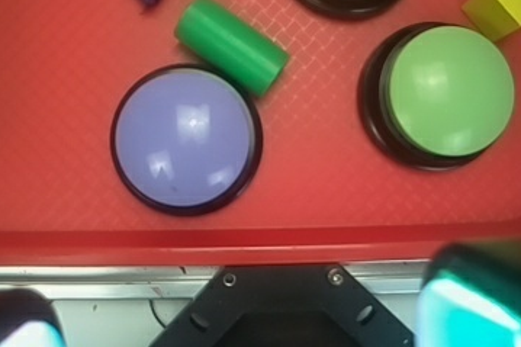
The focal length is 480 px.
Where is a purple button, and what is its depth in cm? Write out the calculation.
Pixel: (185, 140)
Edges: (132, 193), (237, 88)
Size in pixels = √((237 − 132)² + (193 − 88)²) = 148 px
Real size ≈ 7.9 cm
Distance from the camera = focal length × real size / size in pixels = 480 × 7.9 / 148 = 25.6 cm
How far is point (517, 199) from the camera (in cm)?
29.2
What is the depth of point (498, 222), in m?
0.289
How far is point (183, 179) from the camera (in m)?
0.248
